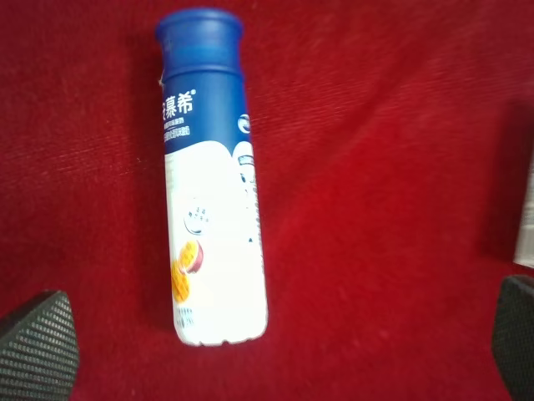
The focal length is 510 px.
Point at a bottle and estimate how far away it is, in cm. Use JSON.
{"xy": [219, 300], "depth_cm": 25.7}
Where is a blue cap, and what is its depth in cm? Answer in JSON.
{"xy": [198, 38], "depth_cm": 27.3}
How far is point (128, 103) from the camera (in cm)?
30.8
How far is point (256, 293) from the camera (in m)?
0.268
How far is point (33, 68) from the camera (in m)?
0.303
